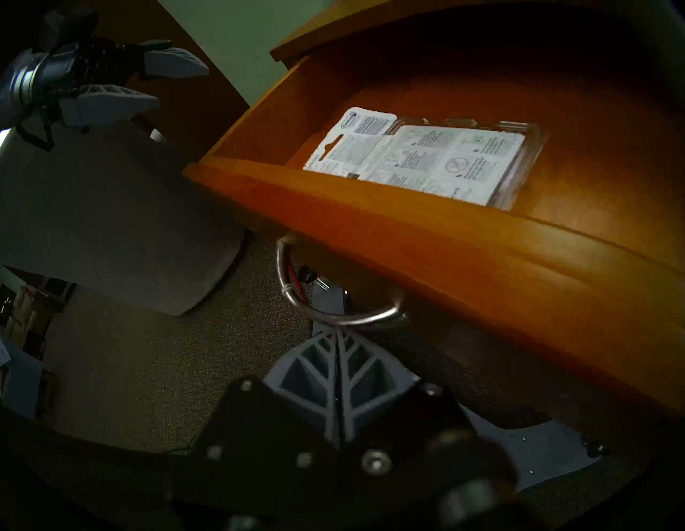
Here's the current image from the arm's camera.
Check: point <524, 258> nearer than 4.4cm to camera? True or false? false
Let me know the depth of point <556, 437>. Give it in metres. Estimated at 0.33m.
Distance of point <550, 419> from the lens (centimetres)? Somewhere near 38cm.
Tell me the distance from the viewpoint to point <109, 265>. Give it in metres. It's roughly 0.86m from the lens.
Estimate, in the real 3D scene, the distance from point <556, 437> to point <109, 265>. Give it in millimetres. Approximately 1356mm.
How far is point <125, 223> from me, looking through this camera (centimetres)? About 82cm.
